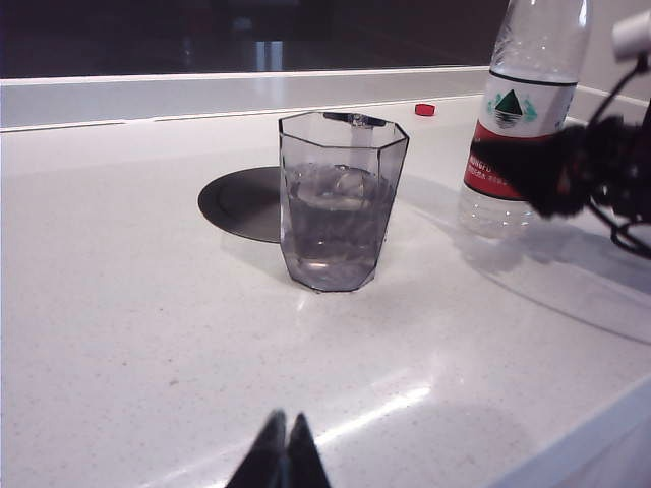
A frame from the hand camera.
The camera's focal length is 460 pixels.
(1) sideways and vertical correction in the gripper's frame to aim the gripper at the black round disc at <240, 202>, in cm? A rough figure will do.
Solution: left by 8 cm / down by 9 cm
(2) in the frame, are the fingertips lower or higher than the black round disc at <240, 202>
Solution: lower
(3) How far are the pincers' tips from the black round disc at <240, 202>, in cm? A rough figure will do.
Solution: 34 cm
